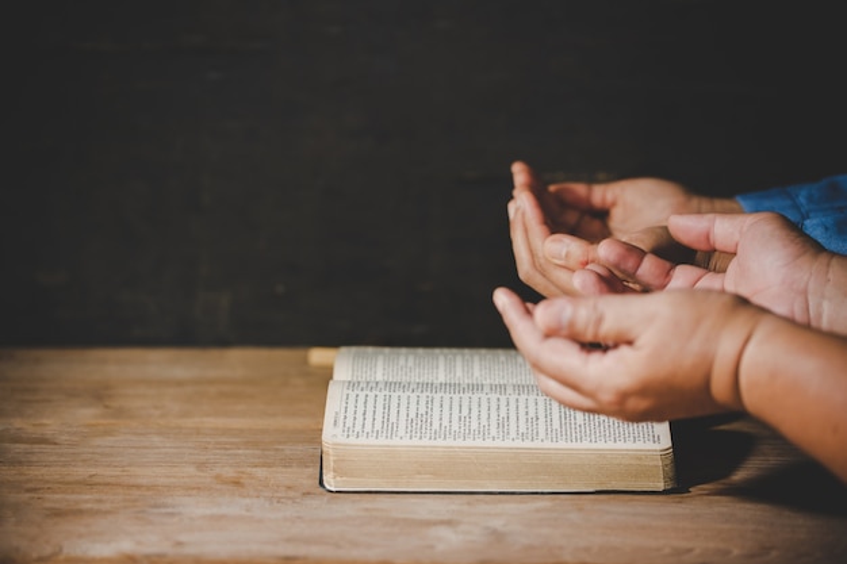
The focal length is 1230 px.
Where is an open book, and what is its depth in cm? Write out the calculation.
Pixel: (475, 430)
Edges: (326, 406), (673, 457)
Size in pixels = √((673 − 326)² + (457 − 406)²) = 351 px
Actual size ≈ 21.0 cm
Distance = focal length × actual size ÷ size in pixels = 1230 × 21.0 ÷ 351 = 73.6 cm
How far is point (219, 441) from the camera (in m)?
0.804
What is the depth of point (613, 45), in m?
0.958
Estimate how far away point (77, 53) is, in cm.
94.1
